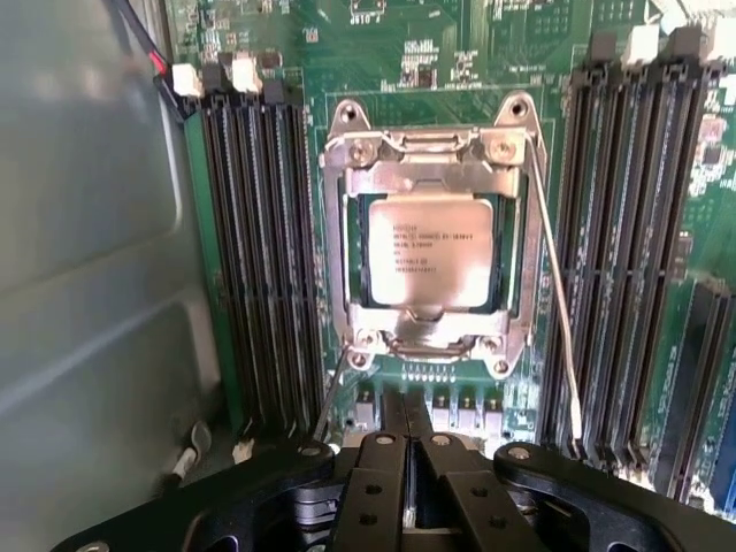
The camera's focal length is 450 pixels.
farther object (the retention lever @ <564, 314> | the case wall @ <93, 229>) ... the retention lever
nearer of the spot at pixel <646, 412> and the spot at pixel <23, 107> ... the spot at pixel <23, 107>
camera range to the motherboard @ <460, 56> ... 14 centimeters
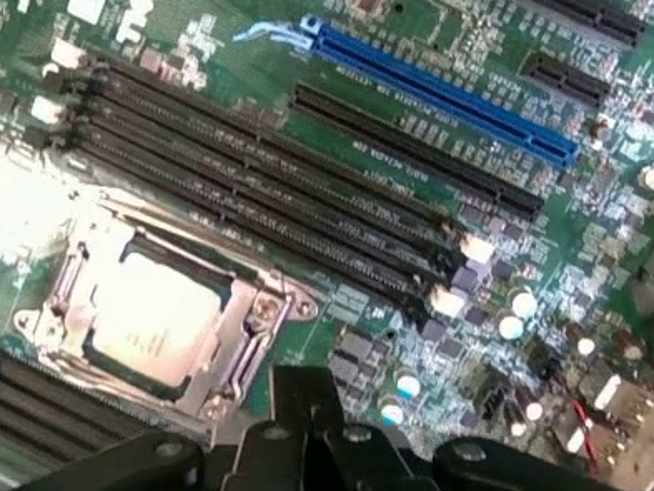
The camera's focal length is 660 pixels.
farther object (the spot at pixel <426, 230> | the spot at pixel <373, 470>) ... the spot at pixel <426, 230>
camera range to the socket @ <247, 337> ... 24 centimeters
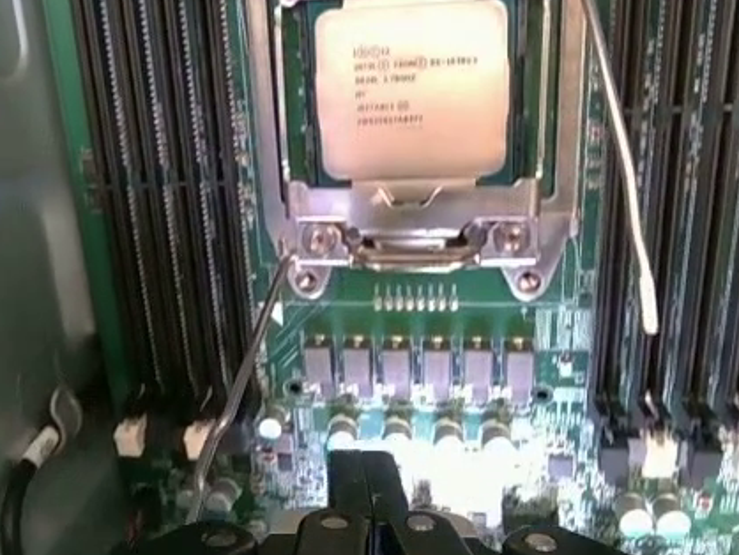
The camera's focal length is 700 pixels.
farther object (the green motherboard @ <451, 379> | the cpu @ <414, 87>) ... the green motherboard
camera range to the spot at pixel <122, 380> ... 20 centimeters
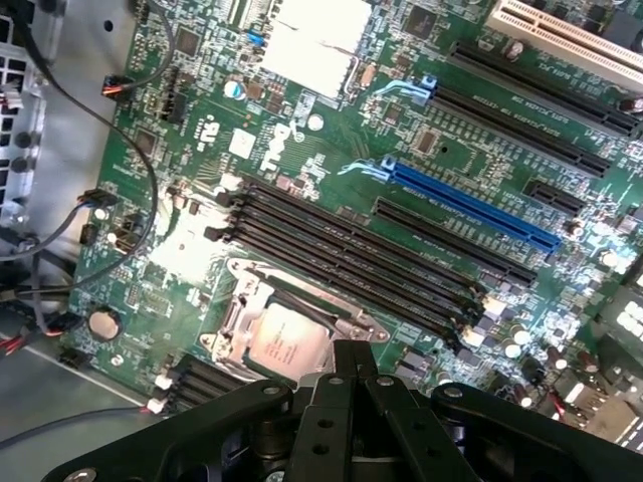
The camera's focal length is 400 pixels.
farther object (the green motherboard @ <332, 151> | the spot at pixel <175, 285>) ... the spot at pixel <175, 285>
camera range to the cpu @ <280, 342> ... 23 centimeters
